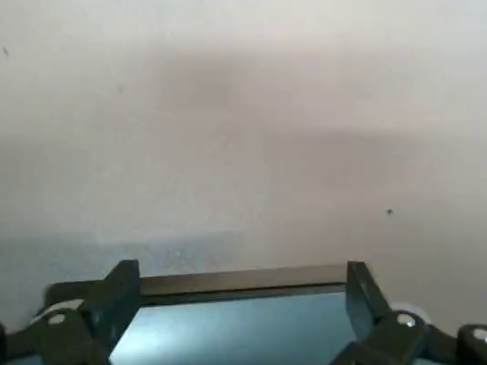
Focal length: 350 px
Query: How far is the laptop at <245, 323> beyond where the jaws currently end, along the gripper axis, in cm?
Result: 5.4 cm
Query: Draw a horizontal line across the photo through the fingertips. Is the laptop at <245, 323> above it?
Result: no
